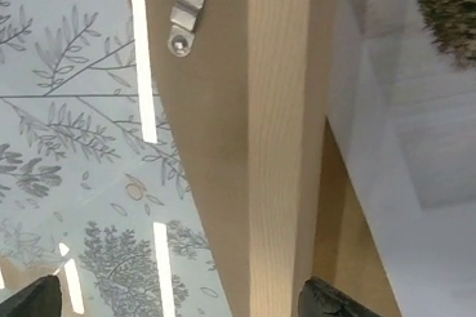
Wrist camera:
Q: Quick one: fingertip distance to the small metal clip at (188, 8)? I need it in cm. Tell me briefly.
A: From the fingertips, the distance to the small metal clip at (188, 8) comes to 8.2 cm.
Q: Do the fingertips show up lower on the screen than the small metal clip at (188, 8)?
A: Yes.
